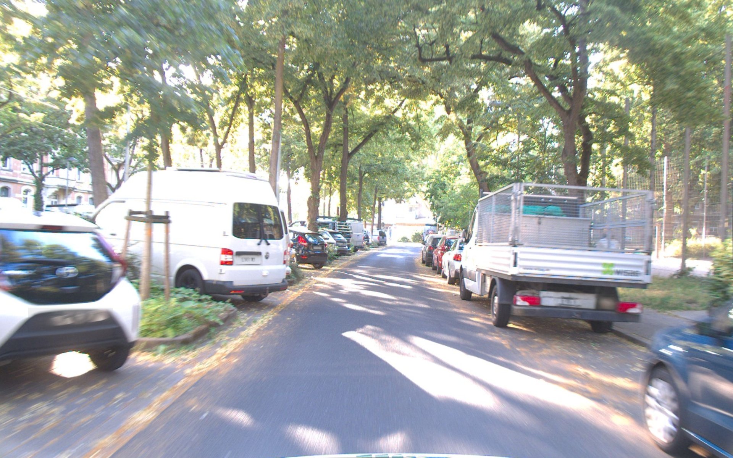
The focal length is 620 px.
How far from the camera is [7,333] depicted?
16.3 feet

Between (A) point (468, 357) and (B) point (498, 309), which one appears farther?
(B) point (498, 309)

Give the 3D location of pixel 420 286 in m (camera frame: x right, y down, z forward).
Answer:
(1.38, 1.68, 17.92)

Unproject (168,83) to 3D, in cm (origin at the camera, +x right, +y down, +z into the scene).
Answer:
(-322, -214, 975)

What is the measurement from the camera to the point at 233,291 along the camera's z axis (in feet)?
35.9

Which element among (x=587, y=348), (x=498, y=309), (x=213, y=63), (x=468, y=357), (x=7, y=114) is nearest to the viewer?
(x=468, y=357)

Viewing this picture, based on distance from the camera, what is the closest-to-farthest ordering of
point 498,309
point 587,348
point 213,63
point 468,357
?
point 468,357, point 587,348, point 213,63, point 498,309

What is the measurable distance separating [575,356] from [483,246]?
4027 mm

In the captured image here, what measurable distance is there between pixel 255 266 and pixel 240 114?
22584 mm

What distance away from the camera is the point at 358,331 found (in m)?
9.42

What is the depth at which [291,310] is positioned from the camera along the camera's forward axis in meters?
11.7

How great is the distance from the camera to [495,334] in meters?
9.43

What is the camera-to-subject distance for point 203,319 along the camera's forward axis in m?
8.58

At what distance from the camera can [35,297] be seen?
524 centimetres

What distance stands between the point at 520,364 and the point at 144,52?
6.58 m

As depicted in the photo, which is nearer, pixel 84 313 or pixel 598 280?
pixel 84 313

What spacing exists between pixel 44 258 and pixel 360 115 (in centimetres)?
3714

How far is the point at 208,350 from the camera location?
7645mm

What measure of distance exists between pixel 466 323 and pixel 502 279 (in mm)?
975

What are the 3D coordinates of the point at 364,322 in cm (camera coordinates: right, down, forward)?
(-14, 157, 1047)

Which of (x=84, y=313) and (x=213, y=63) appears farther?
(x=213, y=63)

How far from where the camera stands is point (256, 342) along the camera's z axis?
8.24 m

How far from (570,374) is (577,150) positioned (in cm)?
1731
